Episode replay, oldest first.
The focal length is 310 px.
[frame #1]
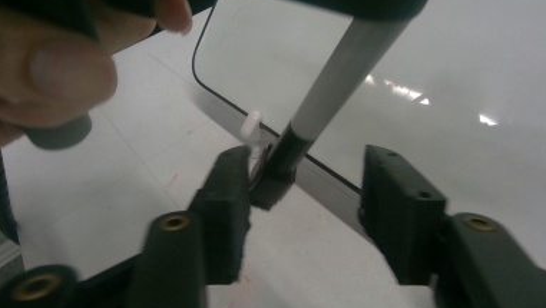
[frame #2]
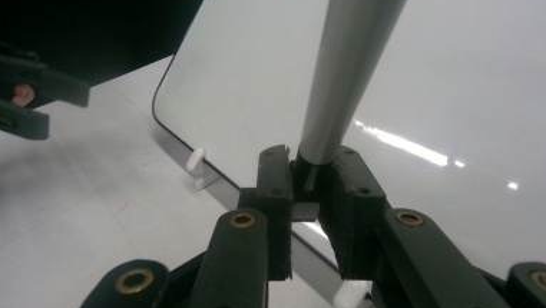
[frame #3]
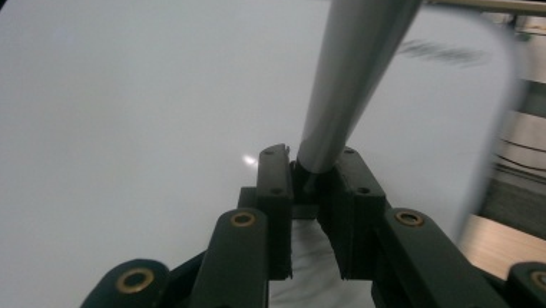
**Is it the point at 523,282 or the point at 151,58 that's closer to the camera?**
the point at 523,282

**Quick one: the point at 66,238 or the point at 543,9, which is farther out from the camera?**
the point at 543,9

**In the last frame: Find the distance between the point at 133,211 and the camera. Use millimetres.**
about 157 mm

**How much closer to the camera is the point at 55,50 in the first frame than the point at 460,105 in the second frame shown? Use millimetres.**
96 mm

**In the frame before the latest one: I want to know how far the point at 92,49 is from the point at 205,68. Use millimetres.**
about 323 mm

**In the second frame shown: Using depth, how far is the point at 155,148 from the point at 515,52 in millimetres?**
about 320 mm

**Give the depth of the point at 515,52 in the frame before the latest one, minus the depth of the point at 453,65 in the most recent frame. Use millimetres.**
37 mm

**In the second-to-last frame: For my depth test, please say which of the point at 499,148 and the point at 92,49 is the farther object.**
the point at 92,49

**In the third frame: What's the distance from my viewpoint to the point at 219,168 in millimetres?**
about 149 mm

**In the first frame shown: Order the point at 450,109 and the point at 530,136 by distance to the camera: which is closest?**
the point at 530,136

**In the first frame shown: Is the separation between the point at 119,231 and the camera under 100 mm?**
no

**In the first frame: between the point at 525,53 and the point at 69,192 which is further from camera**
the point at 69,192

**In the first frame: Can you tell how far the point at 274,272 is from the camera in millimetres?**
about 187 mm

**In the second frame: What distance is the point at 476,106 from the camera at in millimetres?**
about 157 mm

